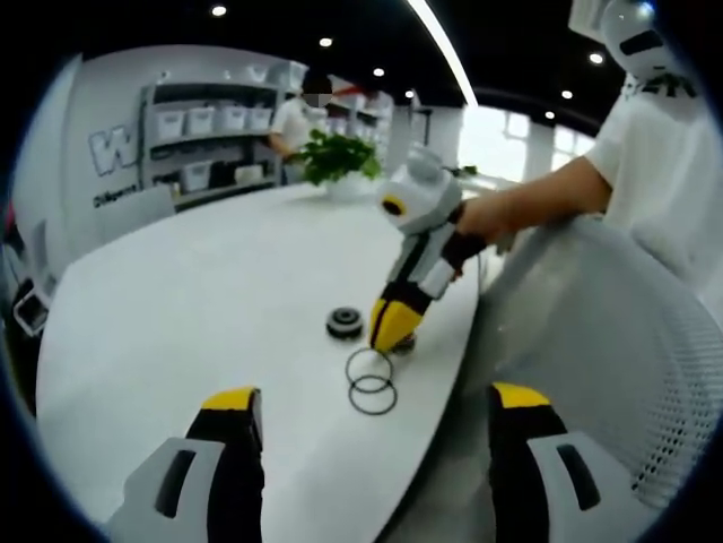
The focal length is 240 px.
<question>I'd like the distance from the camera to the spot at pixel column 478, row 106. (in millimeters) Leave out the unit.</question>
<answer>3700</answer>
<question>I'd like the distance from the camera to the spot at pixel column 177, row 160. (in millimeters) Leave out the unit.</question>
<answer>1632</answer>
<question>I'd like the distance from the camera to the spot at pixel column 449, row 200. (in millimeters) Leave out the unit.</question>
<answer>209</answer>
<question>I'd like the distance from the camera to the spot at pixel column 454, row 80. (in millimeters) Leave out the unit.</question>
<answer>3293</answer>
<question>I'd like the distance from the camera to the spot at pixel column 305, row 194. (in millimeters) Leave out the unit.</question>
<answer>1091</answer>
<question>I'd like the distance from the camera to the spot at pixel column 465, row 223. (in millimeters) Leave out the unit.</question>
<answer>235</answer>
